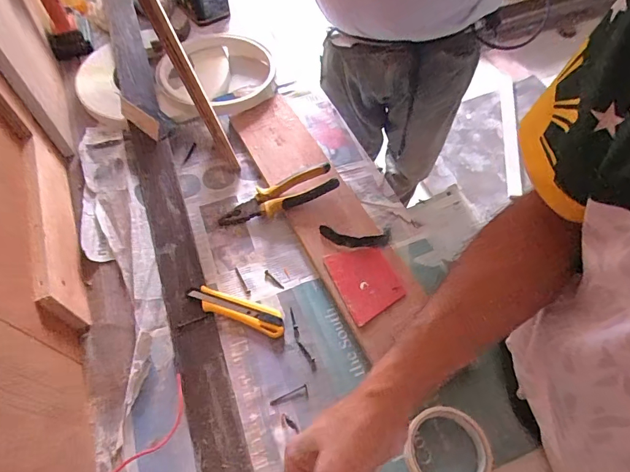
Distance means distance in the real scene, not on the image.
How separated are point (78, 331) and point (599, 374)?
0.573 metres

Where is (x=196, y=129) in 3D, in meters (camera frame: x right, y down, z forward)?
(-0.216, -0.193, 0.739)

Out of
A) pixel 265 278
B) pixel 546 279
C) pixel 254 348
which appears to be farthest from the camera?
pixel 265 278

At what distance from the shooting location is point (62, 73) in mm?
775

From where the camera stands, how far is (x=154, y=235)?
617mm

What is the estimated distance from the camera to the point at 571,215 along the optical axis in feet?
1.151

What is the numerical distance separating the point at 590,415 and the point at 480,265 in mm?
140

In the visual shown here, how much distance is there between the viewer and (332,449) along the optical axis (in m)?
0.317

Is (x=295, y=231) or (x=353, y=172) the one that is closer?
(x=295, y=231)

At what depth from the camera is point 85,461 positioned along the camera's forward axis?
45.1 cm

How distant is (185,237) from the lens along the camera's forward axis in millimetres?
622

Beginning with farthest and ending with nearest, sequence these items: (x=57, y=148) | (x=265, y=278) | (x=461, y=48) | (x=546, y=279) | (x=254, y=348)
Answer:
(x=461, y=48) → (x=57, y=148) → (x=265, y=278) → (x=254, y=348) → (x=546, y=279)

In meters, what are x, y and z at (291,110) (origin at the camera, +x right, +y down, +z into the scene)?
(-0.044, -0.225, 0.737)

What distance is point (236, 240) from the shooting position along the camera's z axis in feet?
2.037

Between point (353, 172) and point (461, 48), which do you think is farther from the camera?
point (461, 48)

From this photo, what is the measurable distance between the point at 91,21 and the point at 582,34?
224.1cm

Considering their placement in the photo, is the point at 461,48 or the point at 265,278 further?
the point at 461,48

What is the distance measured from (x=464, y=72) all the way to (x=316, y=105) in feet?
0.992

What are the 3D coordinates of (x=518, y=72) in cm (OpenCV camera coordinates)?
(88.9, -72.1, 183.3)

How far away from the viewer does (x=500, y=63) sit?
180.3 centimetres

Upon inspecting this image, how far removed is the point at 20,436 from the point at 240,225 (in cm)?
36.9

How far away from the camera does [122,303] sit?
1.871ft

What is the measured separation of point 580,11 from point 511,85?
1.966ft
